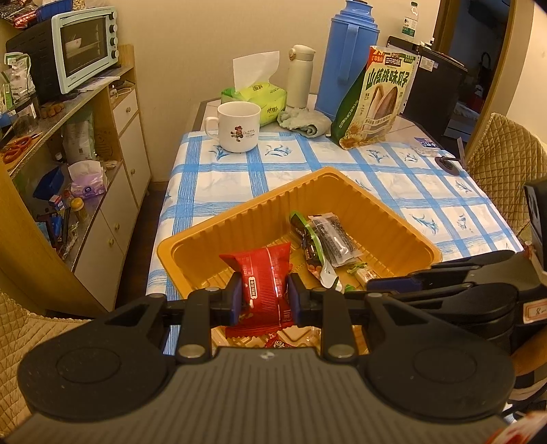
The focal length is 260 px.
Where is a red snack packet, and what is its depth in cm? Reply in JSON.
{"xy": [265, 277], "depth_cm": 14.6}
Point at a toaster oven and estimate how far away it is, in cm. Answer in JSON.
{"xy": [85, 44], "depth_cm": 61.8}
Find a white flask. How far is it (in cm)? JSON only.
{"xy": [299, 75], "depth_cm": 62.8}
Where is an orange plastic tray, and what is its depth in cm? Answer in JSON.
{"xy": [239, 215], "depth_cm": 29.0}
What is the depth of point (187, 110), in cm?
116.2
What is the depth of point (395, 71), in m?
0.444
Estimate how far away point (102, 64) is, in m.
0.750
